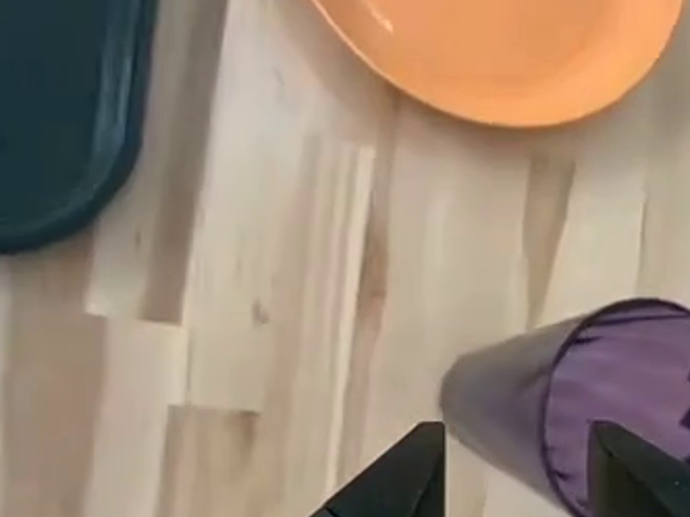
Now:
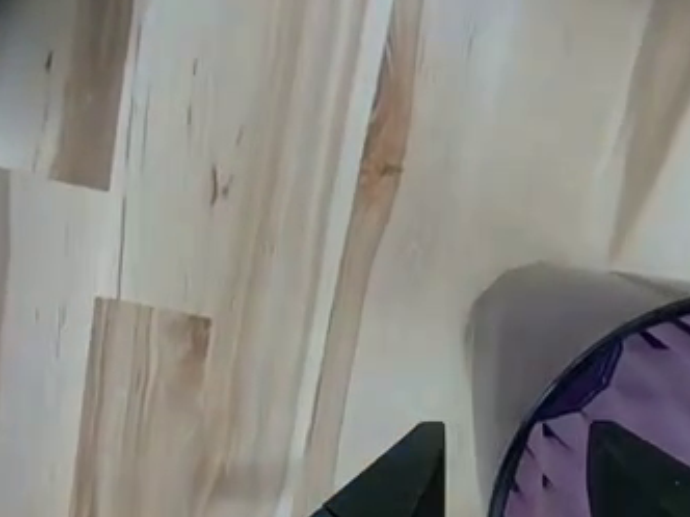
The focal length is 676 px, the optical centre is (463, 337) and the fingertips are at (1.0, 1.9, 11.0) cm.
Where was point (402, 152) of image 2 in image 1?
[384, 281]
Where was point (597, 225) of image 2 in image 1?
[516, 318]
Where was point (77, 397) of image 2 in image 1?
[153, 489]
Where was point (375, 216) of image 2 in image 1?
[370, 326]
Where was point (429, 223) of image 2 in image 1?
[406, 327]
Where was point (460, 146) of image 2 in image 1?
[422, 274]
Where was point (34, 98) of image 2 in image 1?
[127, 265]
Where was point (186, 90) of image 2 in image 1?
[236, 252]
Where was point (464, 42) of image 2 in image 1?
[419, 207]
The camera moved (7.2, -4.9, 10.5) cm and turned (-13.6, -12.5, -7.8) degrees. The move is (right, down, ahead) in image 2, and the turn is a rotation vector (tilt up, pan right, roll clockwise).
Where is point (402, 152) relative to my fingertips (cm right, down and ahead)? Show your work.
In image 1: (384, 281)
Lens distortion: small
Corrected for the turn = (384, 281) rotated by (13.6, 12.5, 7.8) degrees = (552, 112)
Parallax in x = 552 - 402 = 150 px
Pixels from centre = 552 - 463 = 89 px
Depth = (focal length × move right - pixels from centre × move ahead) / parallax = (676 × 7.2 - 89 × 10.5) / 150 = (4867.2 - 934.5) / 150 = 3932.7 / 150 = 26.2 cm
Right of the camera = (x - centre x) × depth / focal length = (402 - 463) × 26.2 / 676 = -2.4 cm
Down from the camera = (y - centre y) × depth / focal length = (152 - 337) × 26.2 / 676 = -7.2 cm
Offset = (right, down, depth) - fingertips = (-2.4, -7.2, 26.2) - (1.0, 1.9, 11.0) = (-3.4, -9.1, 15.2) cm
Between the fingers? no
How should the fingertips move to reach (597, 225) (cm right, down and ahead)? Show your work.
In image 1: (516, 318)
Lens distortion: small
Corrected for the turn = (516, 318) rotated by (13.6, 12.5, 7.8) degrees = (688, 167)
Parallax in x = 688 - 597 = 91 px
Pixels from centre = 688 - 463 = 225 px
Depth = (focal length × move right - pixels from centre × move ahead) / parallax = (676 × 7.2 - 225 × 10.5) / 91 = (4867.2 - 2362.5) / 91 = 2504.7 / 91 = 27.5 cm
Right of the camera = (x - centre x) × depth / focal length = (597 - 463) × 27.5 / 676 = 5.5 cm
Down from the camera = (y - centre y) × depth / focal length = (225 - 337) × 27.5 / 676 = -4.6 cm
Offset = (right, down, depth) - fingertips = (5.5, -4.6, 27.5) - (1.0, 1.9, 11.0) = (4.5, -6.5, 16.5) cm
Between the fingers? no
